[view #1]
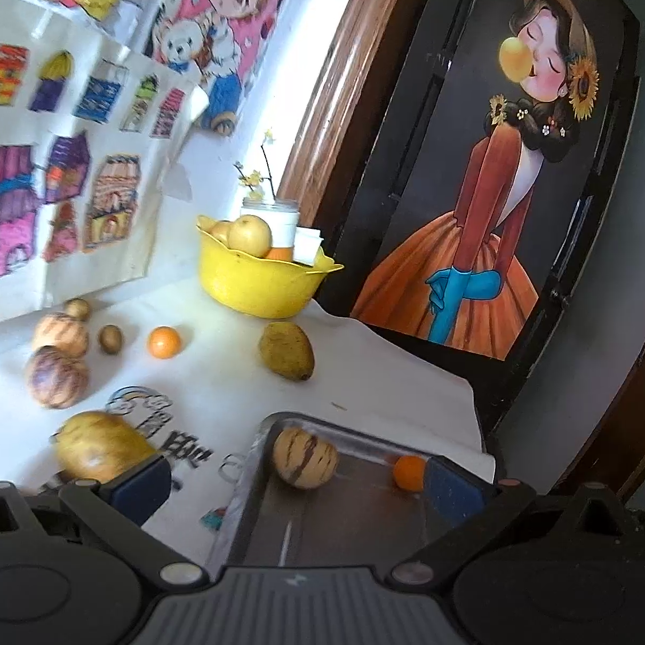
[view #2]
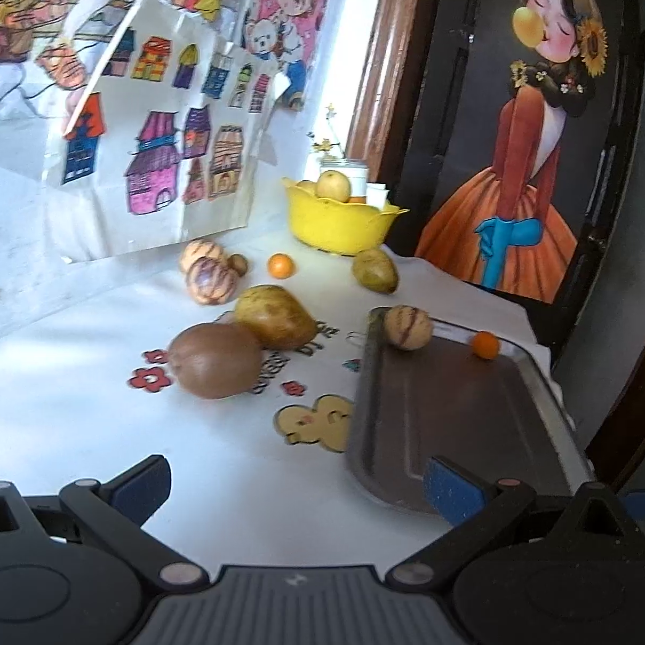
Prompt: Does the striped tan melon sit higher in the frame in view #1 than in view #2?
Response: No

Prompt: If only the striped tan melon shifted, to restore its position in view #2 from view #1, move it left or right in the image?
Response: Right

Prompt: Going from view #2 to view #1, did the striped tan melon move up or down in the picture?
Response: Down

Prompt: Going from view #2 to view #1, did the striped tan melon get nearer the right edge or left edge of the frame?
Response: Left edge

